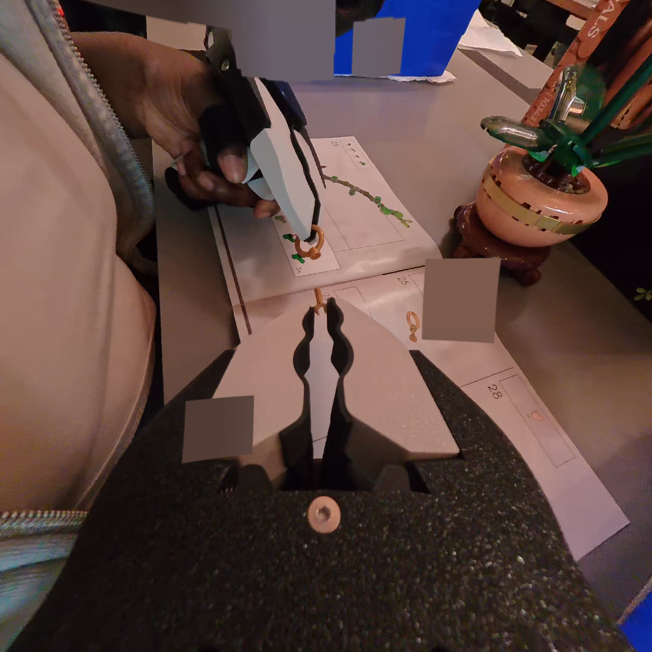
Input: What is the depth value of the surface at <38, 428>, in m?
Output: about 0.096 metres
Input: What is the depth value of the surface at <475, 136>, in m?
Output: about 0.366 metres
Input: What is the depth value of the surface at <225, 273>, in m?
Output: about 0.196 metres
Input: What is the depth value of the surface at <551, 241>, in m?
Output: about 0.193 metres
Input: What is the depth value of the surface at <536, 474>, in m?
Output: about 0.156 metres
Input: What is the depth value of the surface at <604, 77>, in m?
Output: about 0.227 metres
